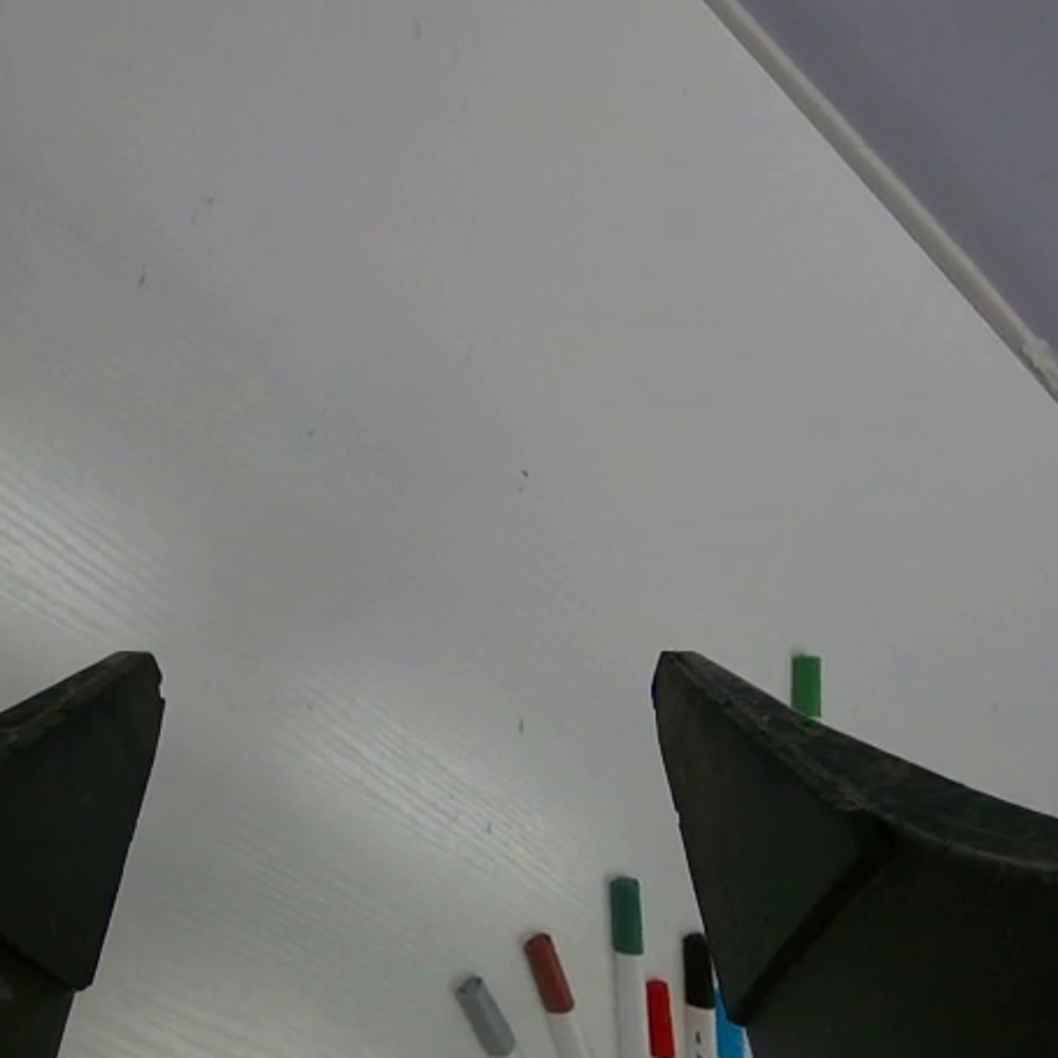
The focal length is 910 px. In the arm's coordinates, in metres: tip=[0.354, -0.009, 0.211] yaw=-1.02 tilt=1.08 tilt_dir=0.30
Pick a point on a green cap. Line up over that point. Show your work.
Green cap: pixel (624, 889)
Where the gripper would land: (194, 681)
Error right in the picture ≈ 0.184 m
Error up in the picture ≈ -0.090 m
Picture right, in the arm's axes = (cos(yaw), sin(yaw)) = (cos(-1.02), sin(-1.02)) = (0.523, -0.852)
Picture up, in the arm's axes = (-sin(yaw), cos(yaw)) = (0.852, 0.523)
Move = error right * picture right + error up * picture up = 0.184 * (0.523, -0.852) + (-0.090) * (0.852, 0.523) = (0.020, -0.204) m
Target = tip + move = (0.354, -0.009) + (0.020, -0.204) = (0.374, -0.213) m
Length of the move = sqrt(0.020^2 + (-0.204)^2) = 0.205 m
Lined up before moving (within 0.02 m)? 0.205 >= 0.02, so no
